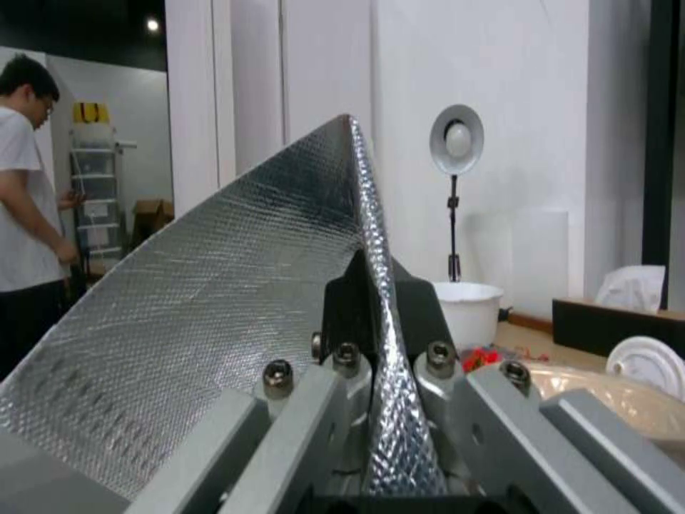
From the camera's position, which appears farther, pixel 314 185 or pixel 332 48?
pixel 332 48

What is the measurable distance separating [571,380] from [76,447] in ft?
1.63

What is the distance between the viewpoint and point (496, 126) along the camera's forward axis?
3.372 feet

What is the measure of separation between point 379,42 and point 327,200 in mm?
1528

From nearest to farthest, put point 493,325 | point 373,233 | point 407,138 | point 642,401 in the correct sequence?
point 373,233, point 642,401, point 493,325, point 407,138

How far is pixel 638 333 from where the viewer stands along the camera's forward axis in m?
0.65

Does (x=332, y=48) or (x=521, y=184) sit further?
(x=332, y=48)

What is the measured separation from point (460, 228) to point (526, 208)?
9.73 inches

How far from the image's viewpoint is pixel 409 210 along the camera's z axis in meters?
1.40

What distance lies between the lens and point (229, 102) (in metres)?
1.31

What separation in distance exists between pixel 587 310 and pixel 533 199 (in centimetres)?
29.5

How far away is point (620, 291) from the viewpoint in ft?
2.34

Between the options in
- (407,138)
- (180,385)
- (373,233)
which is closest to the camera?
(373,233)

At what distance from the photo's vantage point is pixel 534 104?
92.1 centimetres

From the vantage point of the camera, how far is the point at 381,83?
153.3 centimetres

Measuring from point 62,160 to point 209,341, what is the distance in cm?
384.1

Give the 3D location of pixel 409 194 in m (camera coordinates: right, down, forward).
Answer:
(0.260, -0.193, 1.398)

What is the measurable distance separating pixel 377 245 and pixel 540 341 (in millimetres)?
828

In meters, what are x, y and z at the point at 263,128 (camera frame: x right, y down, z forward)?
(-0.342, -0.410, 1.463)

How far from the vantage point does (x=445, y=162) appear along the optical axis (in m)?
0.83

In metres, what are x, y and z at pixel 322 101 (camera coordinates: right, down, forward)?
(-0.095, -0.510, 1.505)

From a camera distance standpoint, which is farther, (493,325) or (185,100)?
(185,100)

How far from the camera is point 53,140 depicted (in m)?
2.87
